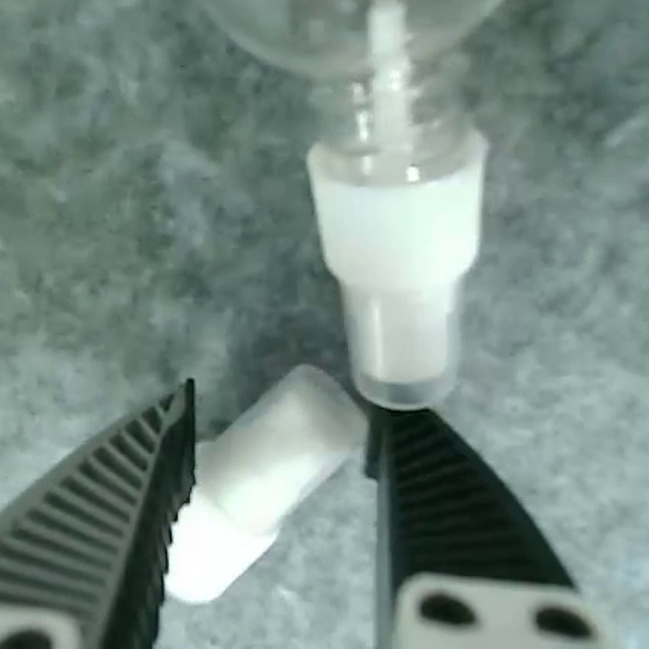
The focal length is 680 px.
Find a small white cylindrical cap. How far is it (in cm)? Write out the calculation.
Location: (254, 490)
Endpoints: (204, 440), (283, 518)
Span in pixels = √((283 - 204)² + (518 - 440)²) = 111 px
Real span ≈ 2.2 cm
Depth = focal length · real span / span in pixels = 680 · 2.2 / 111 = 13.5 cm
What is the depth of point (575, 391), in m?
0.131
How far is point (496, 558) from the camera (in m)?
0.083
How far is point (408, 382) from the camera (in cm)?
10.9
